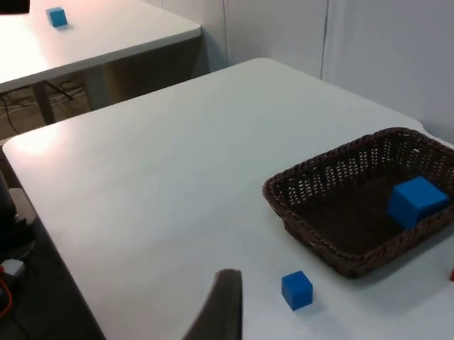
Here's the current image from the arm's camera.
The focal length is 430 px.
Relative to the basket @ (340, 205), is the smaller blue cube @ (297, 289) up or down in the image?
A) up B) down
B
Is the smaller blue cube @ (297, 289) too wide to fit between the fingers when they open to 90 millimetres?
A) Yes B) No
B
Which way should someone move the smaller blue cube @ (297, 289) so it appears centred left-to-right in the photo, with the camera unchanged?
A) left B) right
A
